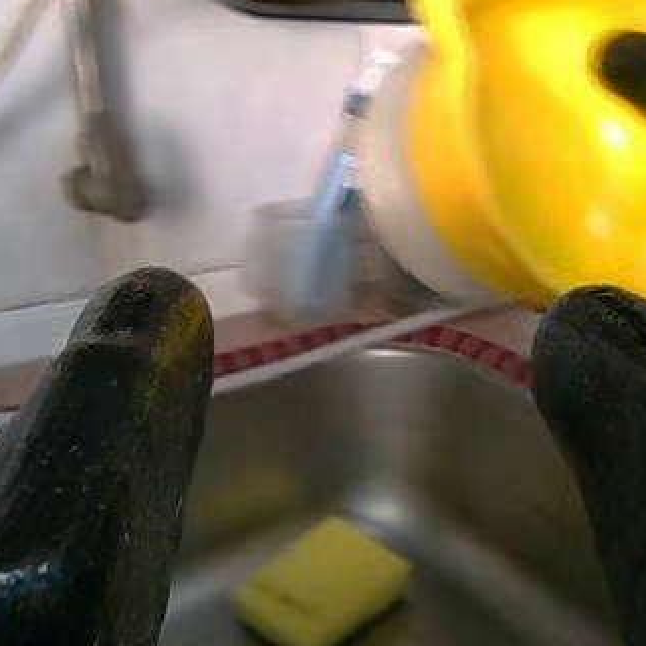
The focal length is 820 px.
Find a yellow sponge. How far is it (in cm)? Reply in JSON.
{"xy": [324, 588], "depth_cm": 49.7}
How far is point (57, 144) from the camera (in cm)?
50.3
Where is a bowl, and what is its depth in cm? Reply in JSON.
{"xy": [554, 118], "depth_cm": 25.8}
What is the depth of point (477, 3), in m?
0.237
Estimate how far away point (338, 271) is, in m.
0.560
